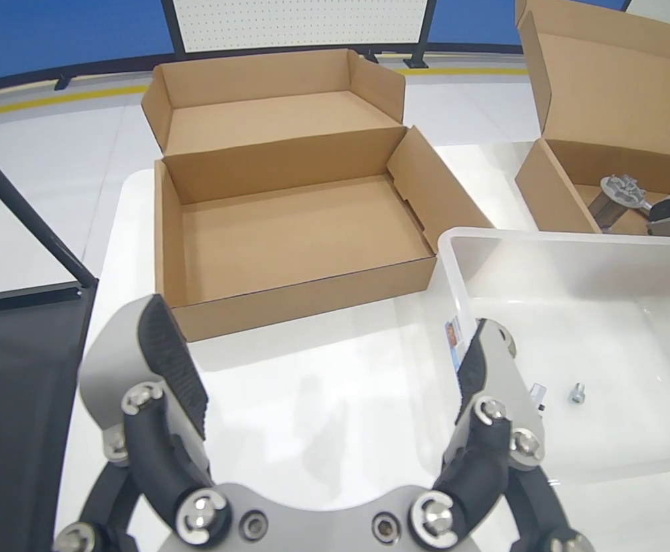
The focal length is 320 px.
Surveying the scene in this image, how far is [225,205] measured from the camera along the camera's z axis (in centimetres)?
41.7

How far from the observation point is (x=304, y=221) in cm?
41.5

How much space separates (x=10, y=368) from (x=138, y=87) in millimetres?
2060

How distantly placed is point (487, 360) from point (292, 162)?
0.378 metres

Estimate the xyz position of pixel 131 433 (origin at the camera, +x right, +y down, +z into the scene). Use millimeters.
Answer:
(-50, 39, 69)

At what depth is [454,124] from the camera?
1858 millimetres

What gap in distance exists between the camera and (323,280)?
287 mm

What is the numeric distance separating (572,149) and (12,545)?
31.98 inches

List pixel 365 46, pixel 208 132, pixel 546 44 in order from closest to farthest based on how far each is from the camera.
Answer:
pixel 208 132 → pixel 546 44 → pixel 365 46

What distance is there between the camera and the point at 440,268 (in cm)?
27.8

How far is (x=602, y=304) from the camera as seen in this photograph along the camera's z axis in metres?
0.386

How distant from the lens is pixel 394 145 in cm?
45.8

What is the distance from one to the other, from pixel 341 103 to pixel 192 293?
15.24 inches

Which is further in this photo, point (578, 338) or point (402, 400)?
point (578, 338)

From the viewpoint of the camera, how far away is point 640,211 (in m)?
0.488

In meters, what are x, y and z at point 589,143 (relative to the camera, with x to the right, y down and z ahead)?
(0.349, -0.182, 0.467)

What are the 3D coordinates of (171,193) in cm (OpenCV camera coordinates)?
(-19.2, -9.9, 36.3)

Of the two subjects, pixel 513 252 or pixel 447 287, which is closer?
pixel 447 287

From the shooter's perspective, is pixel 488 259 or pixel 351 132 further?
pixel 351 132

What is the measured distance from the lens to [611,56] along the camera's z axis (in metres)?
0.524

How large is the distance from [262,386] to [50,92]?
7.964ft

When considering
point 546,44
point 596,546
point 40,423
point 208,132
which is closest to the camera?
point 596,546

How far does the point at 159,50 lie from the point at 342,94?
5.682 feet
